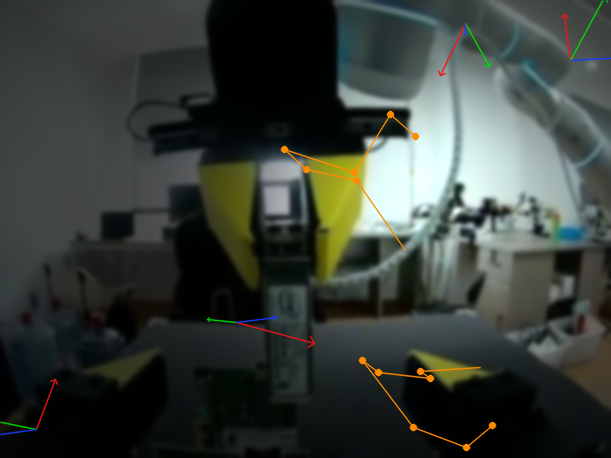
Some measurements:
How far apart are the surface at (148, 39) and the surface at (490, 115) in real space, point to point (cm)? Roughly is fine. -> 345
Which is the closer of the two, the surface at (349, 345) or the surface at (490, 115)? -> surface at (349, 345)
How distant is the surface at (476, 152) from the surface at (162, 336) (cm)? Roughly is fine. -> 322
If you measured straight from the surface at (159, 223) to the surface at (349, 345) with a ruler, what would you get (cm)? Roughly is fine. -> 286
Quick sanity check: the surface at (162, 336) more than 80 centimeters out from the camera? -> no
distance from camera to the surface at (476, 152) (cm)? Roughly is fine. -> 292
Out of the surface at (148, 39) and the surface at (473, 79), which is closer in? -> surface at (148, 39)
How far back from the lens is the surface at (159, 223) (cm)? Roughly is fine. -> 297
